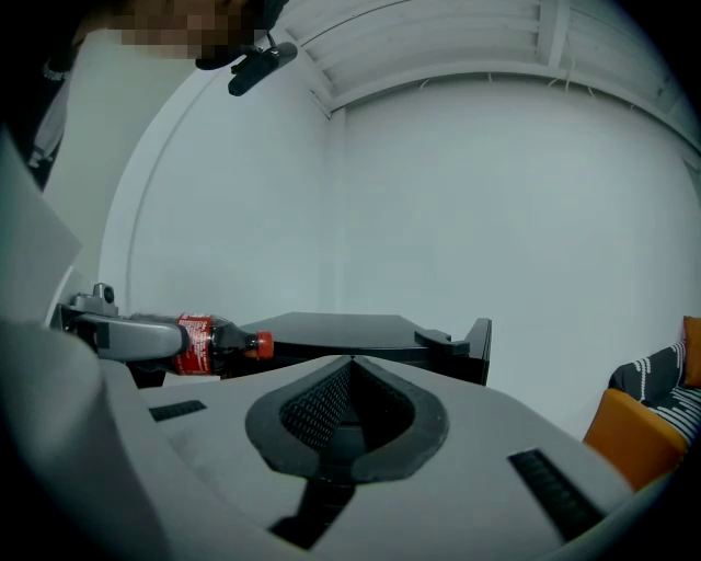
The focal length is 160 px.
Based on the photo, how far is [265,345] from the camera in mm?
159

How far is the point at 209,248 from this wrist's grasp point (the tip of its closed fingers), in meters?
0.645

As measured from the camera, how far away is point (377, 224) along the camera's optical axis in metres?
0.928

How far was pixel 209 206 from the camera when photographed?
466mm

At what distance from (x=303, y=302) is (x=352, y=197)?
0.721 m

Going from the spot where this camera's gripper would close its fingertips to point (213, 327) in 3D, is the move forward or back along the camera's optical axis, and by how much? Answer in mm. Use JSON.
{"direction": "forward", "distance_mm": 22}

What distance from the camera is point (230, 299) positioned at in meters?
0.548

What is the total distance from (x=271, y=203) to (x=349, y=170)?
2.055ft

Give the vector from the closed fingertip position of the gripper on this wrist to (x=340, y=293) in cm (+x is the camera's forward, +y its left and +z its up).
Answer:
(87.5, 6.6, -3.7)

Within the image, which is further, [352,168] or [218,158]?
[352,168]

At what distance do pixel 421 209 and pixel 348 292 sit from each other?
2.028ft

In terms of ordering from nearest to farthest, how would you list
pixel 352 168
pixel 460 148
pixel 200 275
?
1. pixel 200 275
2. pixel 460 148
3. pixel 352 168

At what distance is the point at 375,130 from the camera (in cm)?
96.9

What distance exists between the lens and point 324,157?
3.561 ft

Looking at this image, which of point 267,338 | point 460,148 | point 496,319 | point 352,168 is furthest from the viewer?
point 352,168

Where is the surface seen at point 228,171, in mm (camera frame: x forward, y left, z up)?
(508, 502, 432)

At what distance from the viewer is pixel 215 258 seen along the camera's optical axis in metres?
0.498

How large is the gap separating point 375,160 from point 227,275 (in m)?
1.075

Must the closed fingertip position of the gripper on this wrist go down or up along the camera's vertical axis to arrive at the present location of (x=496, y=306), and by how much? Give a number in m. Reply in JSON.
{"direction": "down", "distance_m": 0.080}

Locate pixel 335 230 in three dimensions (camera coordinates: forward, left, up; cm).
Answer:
(101.2, 10.4, 29.8)

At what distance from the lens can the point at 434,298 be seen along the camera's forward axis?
2.542 ft

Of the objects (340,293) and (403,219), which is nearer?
(403,219)

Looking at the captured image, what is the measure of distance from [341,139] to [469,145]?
89.8 cm

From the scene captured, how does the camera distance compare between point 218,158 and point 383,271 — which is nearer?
point 218,158

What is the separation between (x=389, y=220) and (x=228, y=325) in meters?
0.909

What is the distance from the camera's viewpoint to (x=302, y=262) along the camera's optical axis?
2.971ft

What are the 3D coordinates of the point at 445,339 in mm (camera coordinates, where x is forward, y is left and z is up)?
(183, -115, -76)
